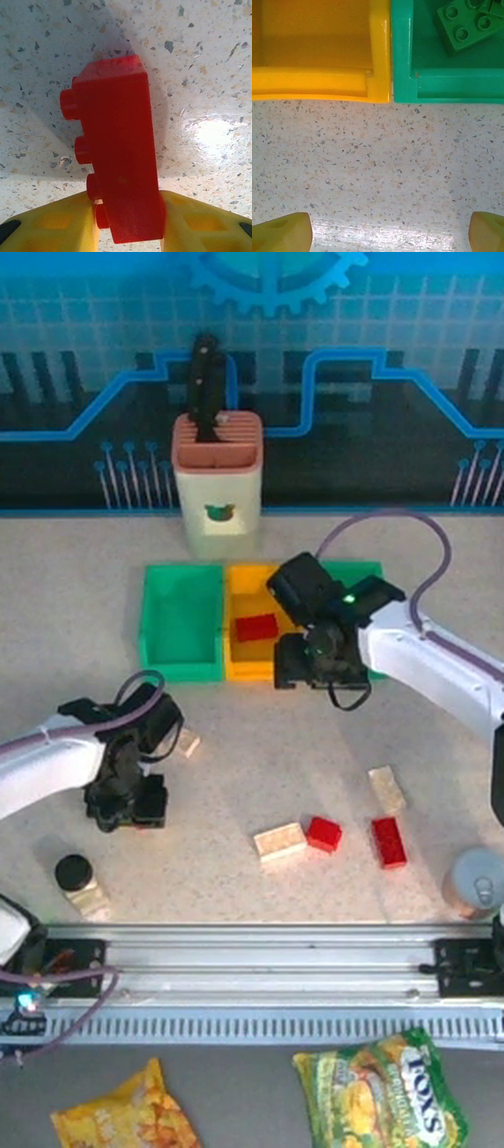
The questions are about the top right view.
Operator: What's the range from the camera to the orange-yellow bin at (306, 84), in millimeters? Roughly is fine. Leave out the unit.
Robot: 163
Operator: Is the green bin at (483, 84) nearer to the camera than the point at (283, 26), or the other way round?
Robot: green bin at (483, 84)
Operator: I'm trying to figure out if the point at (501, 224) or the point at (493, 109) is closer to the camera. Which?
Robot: point at (501, 224)
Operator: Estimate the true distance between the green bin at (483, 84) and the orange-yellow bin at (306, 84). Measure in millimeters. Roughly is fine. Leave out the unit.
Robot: 114
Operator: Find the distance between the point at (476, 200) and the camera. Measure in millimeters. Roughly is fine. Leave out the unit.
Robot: 194
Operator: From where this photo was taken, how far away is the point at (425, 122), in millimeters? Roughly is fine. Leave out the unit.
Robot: 194
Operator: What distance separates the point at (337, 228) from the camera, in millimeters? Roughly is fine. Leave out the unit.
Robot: 210
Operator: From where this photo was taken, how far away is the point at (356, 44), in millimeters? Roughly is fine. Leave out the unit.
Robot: 191
